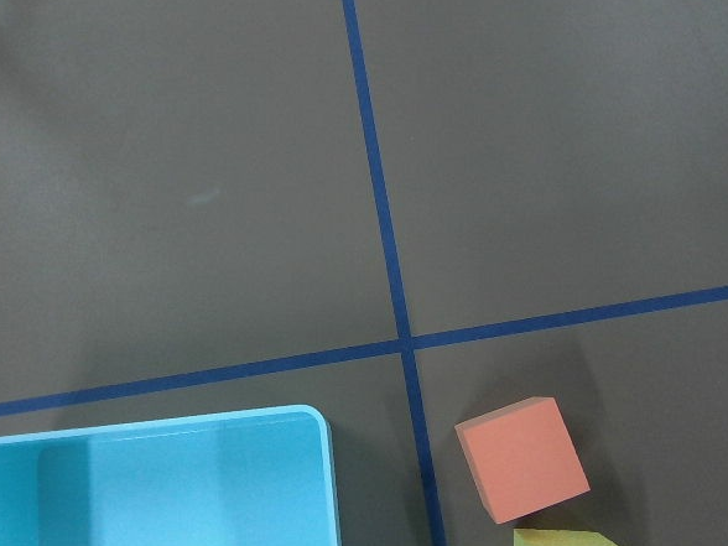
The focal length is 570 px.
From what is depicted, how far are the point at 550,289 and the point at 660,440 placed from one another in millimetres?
136

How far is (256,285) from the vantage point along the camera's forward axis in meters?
0.458

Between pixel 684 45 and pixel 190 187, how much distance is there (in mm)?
425

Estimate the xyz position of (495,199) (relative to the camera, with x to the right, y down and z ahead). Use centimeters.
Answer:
(10.6, -5.8, 46.1)

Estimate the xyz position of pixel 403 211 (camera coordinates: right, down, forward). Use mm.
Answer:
(31, -50, 463)

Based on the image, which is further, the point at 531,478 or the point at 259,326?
the point at 259,326

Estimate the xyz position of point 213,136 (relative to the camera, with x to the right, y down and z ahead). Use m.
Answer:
(-0.126, -0.114, 0.483)

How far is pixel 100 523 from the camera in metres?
0.428

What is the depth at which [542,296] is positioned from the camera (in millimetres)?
445

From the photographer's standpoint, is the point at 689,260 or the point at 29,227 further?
the point at 29,227

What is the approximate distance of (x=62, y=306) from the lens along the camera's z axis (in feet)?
1.515

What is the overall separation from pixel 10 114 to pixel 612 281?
51.9 cm

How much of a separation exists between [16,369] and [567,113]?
488mm

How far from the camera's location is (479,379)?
43.6cm

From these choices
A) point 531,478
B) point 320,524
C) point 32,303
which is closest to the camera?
point 531,478

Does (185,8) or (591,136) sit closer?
(591,136)

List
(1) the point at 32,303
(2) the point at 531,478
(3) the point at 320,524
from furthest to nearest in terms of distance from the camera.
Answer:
(1) the point at 32,303
(3) the point at 320,524
(2) the point at 531,478

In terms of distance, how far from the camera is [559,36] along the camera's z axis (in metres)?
0.485

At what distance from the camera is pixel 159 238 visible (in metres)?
0.469

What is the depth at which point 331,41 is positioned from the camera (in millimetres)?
494

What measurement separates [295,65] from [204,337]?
0.787 ft

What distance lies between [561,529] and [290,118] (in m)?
0.383

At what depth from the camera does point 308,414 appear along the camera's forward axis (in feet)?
1.166
